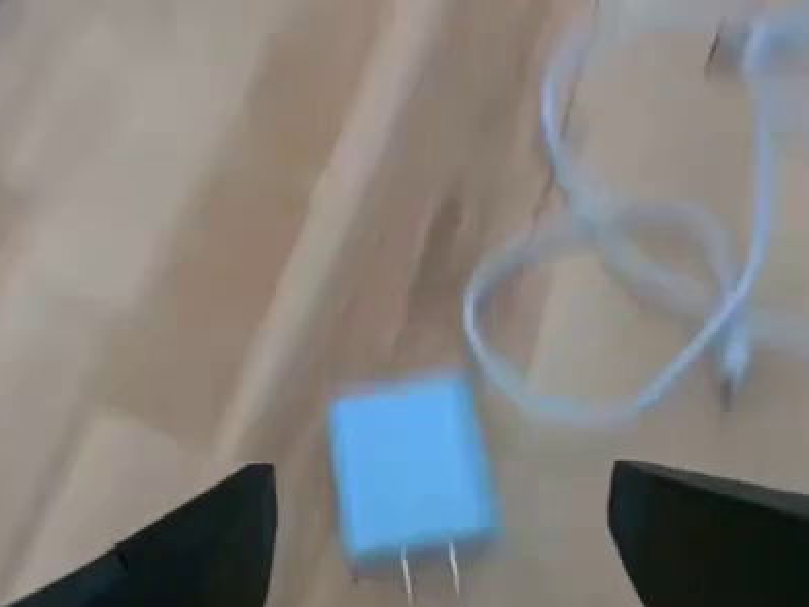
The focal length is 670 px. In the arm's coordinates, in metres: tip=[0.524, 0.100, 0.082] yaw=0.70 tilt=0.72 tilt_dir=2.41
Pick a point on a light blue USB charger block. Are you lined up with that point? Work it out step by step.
Light blue USB charger block: pixel (418, 507)
Spot straight below the gripper: (452, 542)
Error right in the picture ~ -0.009 m
Error up in the picture ~ 0.010 m
Picture right, in the arm's axes = (cos(yaw), sin(yaw)) = (cos(0.70), sin(0.70)) = (0.765, 0.644)
Picture up, in the arm's axes = (-sin(yaw), cos(yaw)) = (-0.644, 0.765)
Move = error right * picture right + error up * picture up = -0.009 * (0.765, 0.644) + 0.010 * (-0.644, 0.765) = (-0.013, 0.002) m
New position = tip + move = (0.524, 0.100) + (-0.013, 0.002) = (0.511, 0.102) m
Length of the move = sqrt((-0.013)**2 + 0.002**2) = 0.013 m
Lined up (within 0.02 m)? 0.013 < 0.02, so yes
